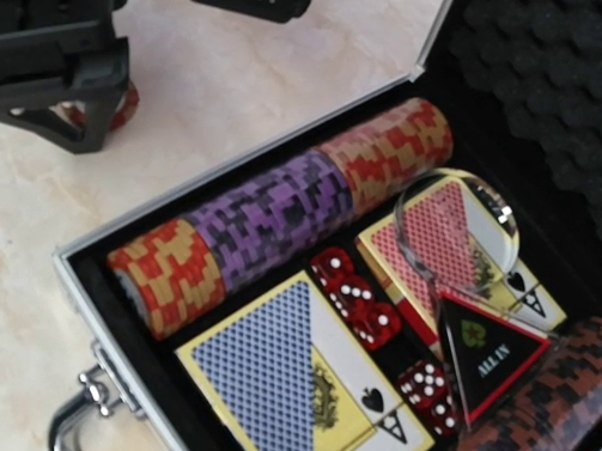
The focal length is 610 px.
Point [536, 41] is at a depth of 10.0 inches.
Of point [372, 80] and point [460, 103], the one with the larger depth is point [372, 80].
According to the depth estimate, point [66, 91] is 8.4 inches from the camera.
